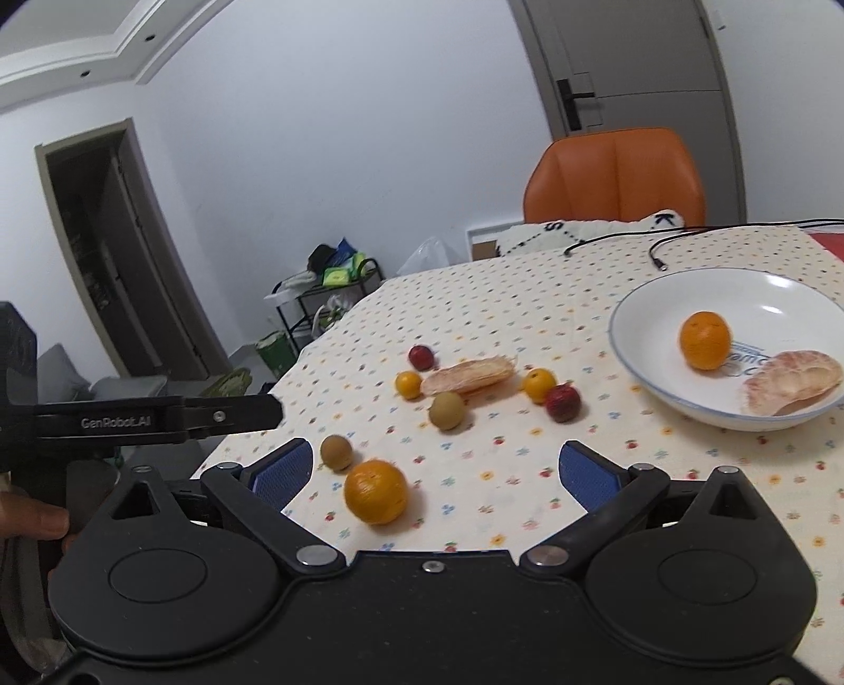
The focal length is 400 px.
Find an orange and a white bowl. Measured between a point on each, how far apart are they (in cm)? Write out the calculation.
Orange: pixel (376, 486), depth: about 21.7 cm
White bowl: pixel (771, 315), depth: about 24.7 cm
Gap across the image: about 34.3 cm
Depth gap = 24.7 - 21.7 = 3.0 cm
Total distance = sqrt(gap across the image^2 + depth gap^2) = sqrt(34.3^2 + 3.0^2) = 34.4 cm
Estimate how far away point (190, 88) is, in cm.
178.7
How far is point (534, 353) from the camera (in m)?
0.348
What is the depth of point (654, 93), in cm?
123.8
